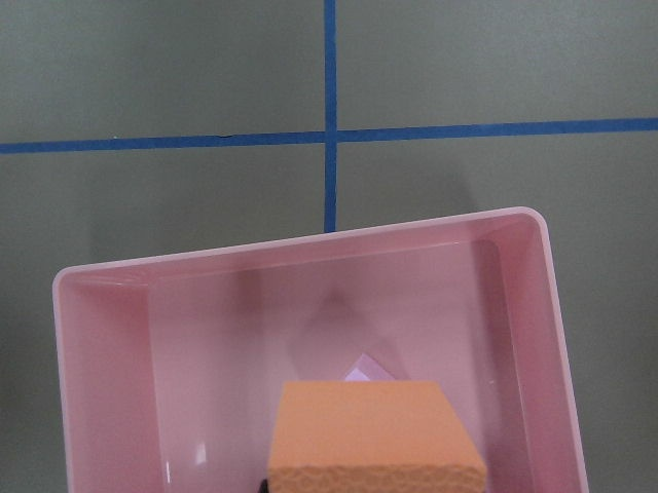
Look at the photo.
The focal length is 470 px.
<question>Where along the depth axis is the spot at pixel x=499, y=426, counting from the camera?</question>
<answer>It's roughly 36.7 cm from the lens.</answer>
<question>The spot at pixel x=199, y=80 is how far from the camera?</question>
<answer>Somewhere near 43.1 cm.</answer>
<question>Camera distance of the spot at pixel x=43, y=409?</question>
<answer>Looks like 44.0 cm.</answer>
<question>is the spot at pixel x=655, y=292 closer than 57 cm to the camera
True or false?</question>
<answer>True</answer>
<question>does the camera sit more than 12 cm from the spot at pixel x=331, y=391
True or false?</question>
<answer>True</answer>
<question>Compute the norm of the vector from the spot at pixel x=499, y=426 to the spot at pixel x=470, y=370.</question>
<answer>approx 4.7 cm</answer>
